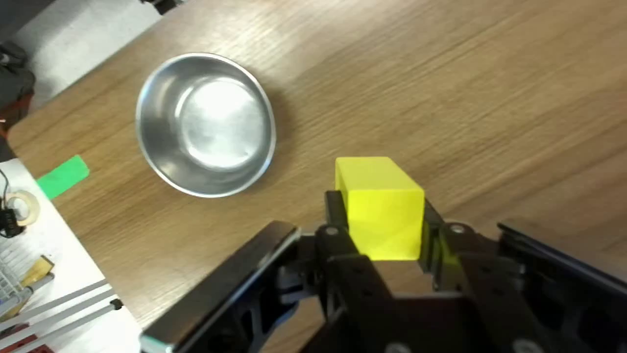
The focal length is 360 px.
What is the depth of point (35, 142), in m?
0.364
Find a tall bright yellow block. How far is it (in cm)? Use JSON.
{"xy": [385, 225], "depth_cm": 14.5}
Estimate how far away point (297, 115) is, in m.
0.337
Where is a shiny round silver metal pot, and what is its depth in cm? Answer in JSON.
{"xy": [217, 125], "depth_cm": 34.1}
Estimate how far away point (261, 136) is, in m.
0.339
